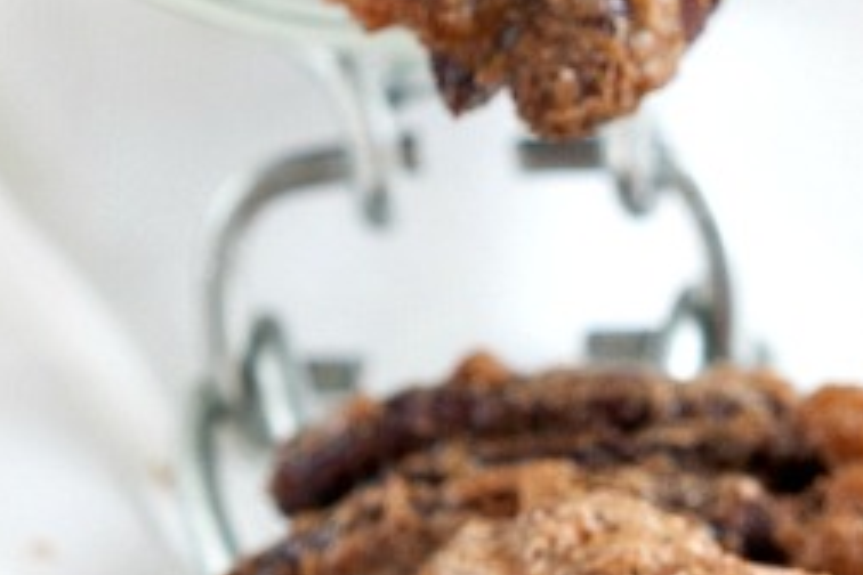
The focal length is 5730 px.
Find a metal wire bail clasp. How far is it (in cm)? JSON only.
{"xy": [374, 176], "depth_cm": 29.6}
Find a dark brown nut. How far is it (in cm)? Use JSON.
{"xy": [621, 439], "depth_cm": 26.6}
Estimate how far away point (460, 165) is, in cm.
31.4
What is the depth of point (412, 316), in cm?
30.7
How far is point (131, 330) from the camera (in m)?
0.309
